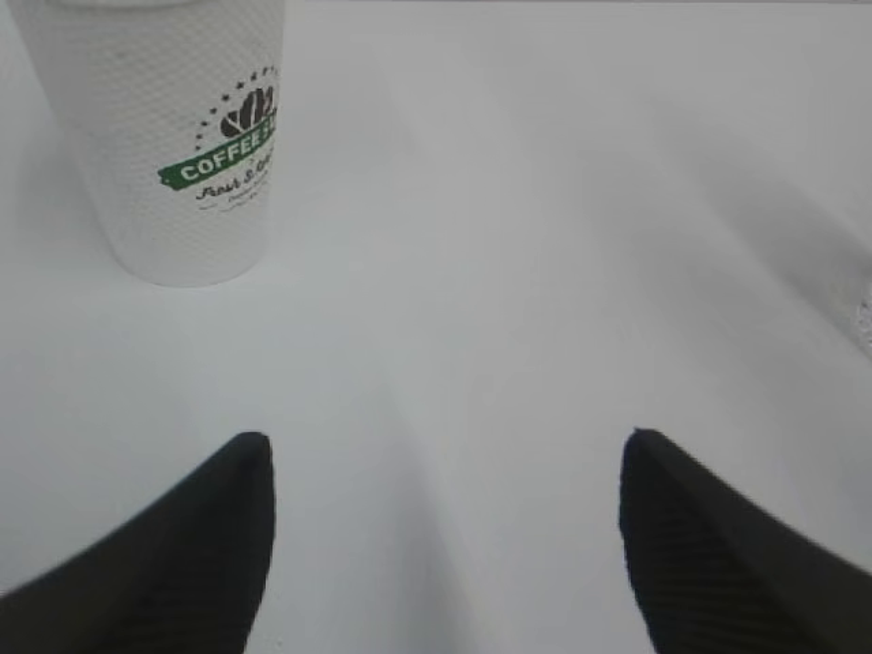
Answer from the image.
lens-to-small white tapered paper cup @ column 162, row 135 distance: 0.19 m
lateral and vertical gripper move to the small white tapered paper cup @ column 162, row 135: 0.08 m to the left, then 0.05 m up
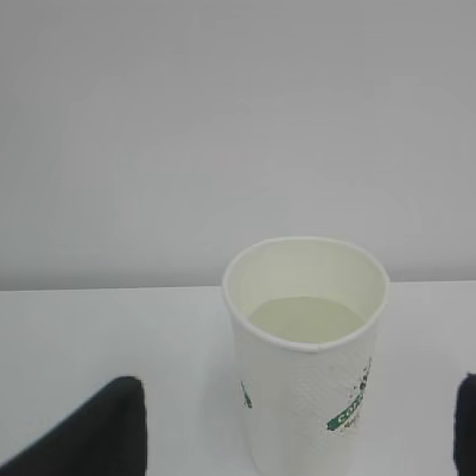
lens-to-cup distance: 0.24 m
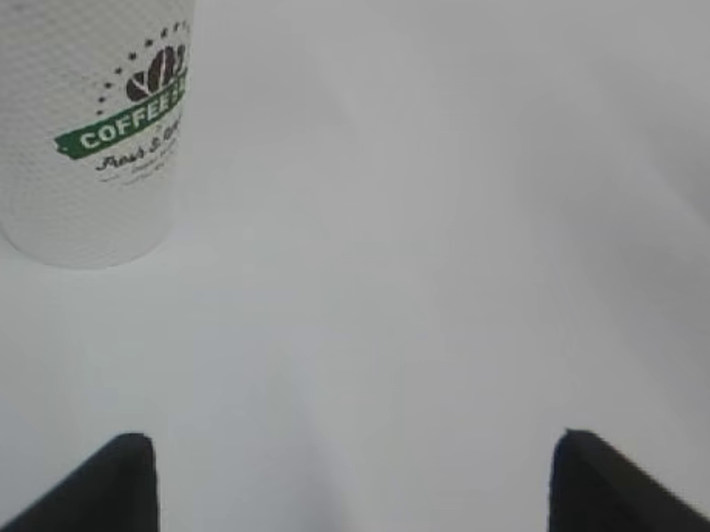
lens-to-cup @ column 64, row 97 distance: 0.19 m
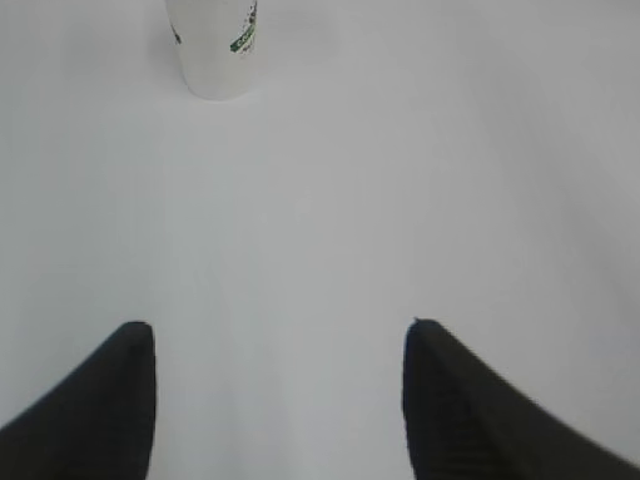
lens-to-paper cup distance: 0.42 m
